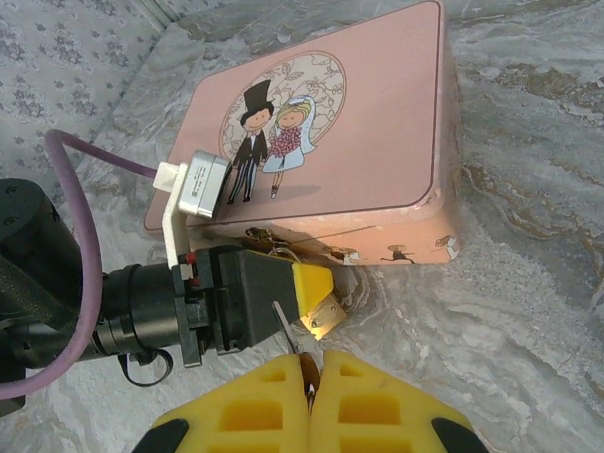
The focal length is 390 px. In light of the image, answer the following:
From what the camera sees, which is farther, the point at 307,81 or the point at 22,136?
the point at 22,136

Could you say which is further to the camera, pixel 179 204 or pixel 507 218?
pixel 507 218

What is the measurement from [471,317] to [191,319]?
0.571 ft

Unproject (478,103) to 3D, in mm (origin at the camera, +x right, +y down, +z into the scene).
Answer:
(146, -102, 320)

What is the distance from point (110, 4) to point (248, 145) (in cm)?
59.7

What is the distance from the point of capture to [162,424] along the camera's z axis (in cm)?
6.3

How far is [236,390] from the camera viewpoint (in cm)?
7.4

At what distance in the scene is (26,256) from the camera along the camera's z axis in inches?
7.12

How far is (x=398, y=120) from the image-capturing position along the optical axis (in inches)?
9.44

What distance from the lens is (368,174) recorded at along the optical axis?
23.3cm

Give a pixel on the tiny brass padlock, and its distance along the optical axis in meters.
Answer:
[324,316], 0.268 meters

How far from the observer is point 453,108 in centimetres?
26.9

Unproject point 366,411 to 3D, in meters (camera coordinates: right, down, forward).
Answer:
(0.012, 0.034, 0.072)

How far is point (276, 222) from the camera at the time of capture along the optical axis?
0.833ft

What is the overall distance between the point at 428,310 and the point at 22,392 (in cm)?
23.5

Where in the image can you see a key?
[289,329]

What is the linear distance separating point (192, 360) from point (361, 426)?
0.169 meters

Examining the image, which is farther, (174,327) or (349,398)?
(174,327)

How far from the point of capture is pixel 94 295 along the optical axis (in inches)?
7.12
